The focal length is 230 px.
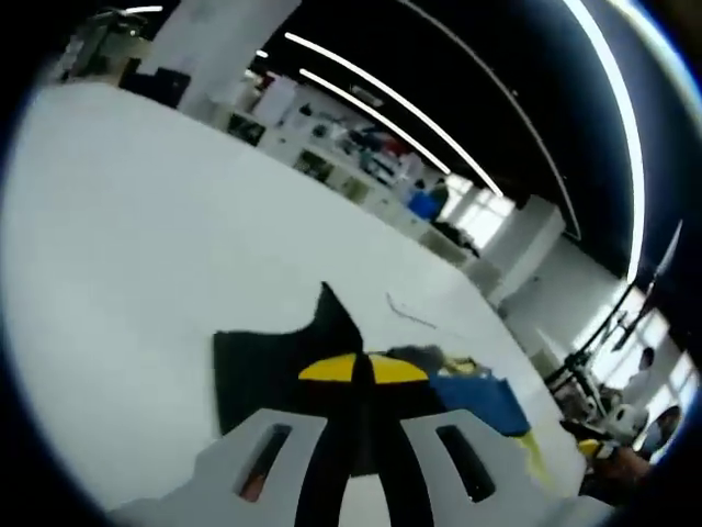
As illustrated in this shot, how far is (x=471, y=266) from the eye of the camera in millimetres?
2475

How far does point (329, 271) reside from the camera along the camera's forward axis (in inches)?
14.56

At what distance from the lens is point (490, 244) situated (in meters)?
4.12

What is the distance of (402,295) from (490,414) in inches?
11.34

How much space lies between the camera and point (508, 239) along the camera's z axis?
149.19 inches

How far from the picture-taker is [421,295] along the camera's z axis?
1.729 feet

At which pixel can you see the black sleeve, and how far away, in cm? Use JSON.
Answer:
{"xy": [274, 369], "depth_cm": 16.9}

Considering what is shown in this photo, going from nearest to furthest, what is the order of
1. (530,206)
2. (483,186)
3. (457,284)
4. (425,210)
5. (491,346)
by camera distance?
(491,346) → (457,284) → (425,210) → (530,206) → (483,186)

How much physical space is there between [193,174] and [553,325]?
5.05 m

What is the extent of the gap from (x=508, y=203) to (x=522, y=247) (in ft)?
5.63

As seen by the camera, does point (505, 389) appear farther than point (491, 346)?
No

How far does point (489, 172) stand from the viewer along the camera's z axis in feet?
15.61

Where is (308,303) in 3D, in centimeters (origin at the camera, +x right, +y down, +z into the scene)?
(-6.2, 5.5, 27.4)

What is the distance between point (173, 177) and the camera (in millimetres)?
284

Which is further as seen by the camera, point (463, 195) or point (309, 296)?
point (463, 195)

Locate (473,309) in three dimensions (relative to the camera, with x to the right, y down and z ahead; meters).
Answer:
(0.395, 0.178, 0.734)

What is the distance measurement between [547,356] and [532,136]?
258.8 centimetres

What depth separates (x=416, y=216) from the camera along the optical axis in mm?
2370
